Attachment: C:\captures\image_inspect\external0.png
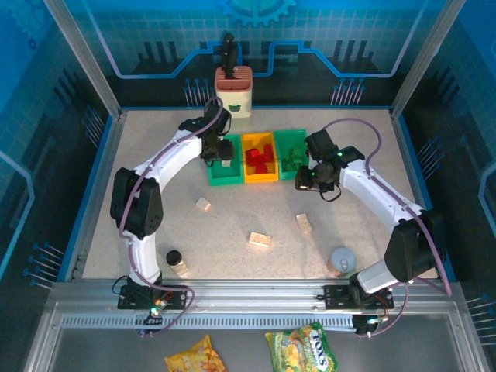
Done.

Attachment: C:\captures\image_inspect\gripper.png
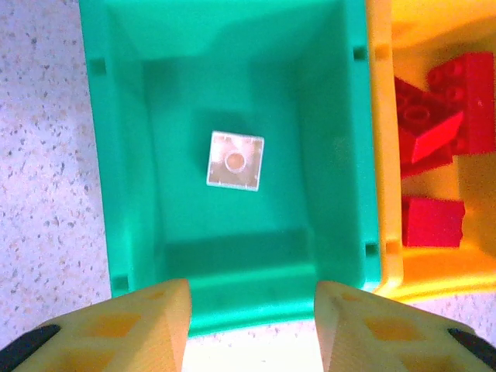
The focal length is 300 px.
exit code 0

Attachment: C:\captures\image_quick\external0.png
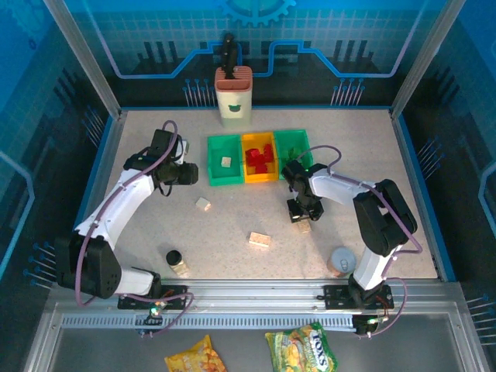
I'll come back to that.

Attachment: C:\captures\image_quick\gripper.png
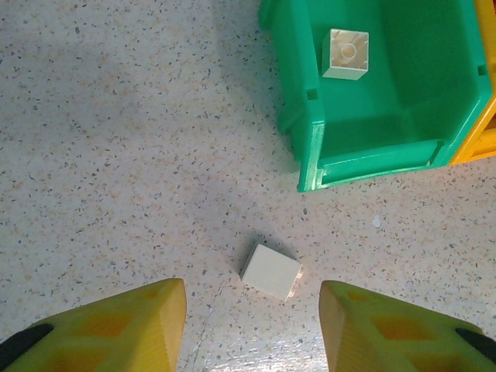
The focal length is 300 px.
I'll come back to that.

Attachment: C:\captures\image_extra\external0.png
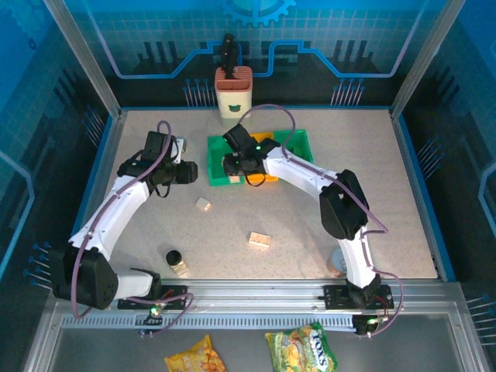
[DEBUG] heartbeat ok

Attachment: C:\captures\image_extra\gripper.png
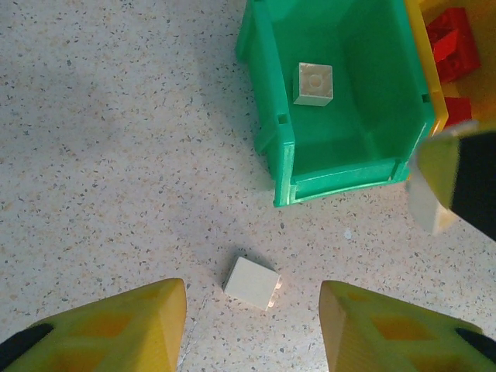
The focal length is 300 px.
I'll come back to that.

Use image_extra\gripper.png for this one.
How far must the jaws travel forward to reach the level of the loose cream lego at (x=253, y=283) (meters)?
0.114 m
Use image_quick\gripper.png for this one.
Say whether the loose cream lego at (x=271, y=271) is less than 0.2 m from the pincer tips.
Yes
